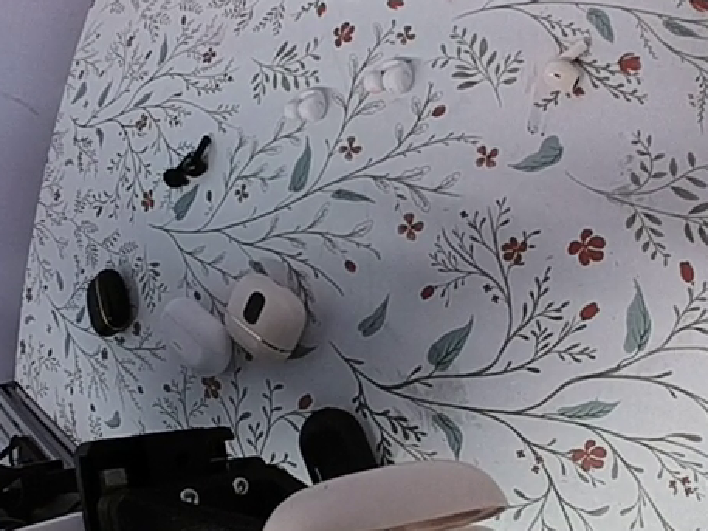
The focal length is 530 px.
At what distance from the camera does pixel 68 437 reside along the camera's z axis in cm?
46.0

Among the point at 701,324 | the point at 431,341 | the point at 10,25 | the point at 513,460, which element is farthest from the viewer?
the point at 10,25

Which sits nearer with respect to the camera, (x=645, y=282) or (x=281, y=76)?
(x=645, y=282)

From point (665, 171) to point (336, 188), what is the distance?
17.9 centimetres

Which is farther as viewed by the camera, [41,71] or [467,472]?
[41,71]

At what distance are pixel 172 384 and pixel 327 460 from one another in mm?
162

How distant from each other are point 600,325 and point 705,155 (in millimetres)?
94

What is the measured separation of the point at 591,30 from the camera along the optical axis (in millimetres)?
233

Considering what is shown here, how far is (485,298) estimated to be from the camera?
25.3cm

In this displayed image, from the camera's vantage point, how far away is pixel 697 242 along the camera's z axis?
201 mm

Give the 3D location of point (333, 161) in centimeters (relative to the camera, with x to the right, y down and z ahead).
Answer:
(-1.2, -6.2, 31.0)

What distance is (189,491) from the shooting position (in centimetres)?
14.5

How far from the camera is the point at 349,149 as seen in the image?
1.002ft

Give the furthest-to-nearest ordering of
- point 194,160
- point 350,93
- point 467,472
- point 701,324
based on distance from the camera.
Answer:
point 194,160 → point 350,93 → point 701,324 → point 467,472

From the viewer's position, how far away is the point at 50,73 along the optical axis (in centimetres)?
57.3

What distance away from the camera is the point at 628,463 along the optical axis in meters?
0.207

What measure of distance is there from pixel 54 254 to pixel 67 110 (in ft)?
0.537

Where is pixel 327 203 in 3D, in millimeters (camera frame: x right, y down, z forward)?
(-15, -36, 309)

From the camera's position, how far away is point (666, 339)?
20.5cm

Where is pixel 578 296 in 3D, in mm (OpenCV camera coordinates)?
(104, 13, 229)

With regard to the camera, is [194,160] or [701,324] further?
[194,160]

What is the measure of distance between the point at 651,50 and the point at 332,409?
0.250 meters

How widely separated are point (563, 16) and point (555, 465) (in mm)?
224
